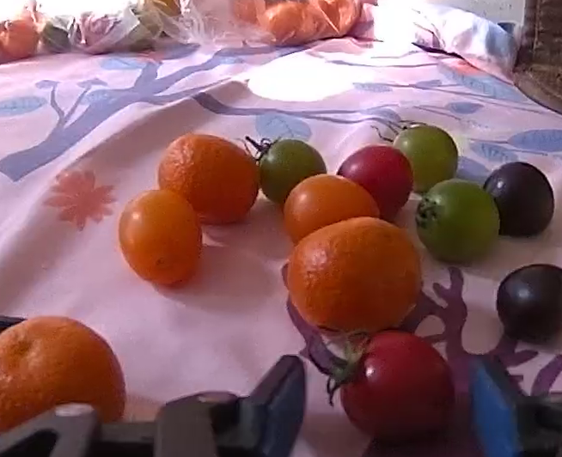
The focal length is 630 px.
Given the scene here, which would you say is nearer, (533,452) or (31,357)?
(533,452)

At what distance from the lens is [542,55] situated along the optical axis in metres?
0.377

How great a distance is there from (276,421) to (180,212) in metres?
0.107

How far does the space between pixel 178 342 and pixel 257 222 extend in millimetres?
62

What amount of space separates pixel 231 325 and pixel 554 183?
0.143m

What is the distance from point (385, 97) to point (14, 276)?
0.205m

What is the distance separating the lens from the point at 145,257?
0.630 ft

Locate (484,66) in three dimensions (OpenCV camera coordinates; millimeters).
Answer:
(122, -100, 373)

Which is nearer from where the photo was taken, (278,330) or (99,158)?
(278,330)

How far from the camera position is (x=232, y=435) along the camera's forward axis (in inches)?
3.63

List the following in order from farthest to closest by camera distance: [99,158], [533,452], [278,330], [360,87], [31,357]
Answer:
[360,87] > [99,158] > [278,330] > [31,357] > [533,452]

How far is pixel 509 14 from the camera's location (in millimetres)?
399

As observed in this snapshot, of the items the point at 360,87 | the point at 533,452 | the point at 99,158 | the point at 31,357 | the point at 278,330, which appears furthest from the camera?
the point at 360,87

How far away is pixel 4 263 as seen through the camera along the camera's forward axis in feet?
0.673

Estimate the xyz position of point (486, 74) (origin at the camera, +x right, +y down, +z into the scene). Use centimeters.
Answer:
(12.4, -9.5, 37.4)

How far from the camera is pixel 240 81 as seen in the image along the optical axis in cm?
33.6

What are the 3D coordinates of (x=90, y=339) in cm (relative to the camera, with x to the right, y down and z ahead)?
(-4.6, 2.6, 14.9)

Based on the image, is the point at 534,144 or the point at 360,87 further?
the point at 360,87

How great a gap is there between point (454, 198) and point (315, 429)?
0.087 meters

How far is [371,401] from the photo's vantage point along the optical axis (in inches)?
5.49

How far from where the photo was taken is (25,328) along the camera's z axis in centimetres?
14.7

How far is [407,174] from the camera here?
215 millimetres

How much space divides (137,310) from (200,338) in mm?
24
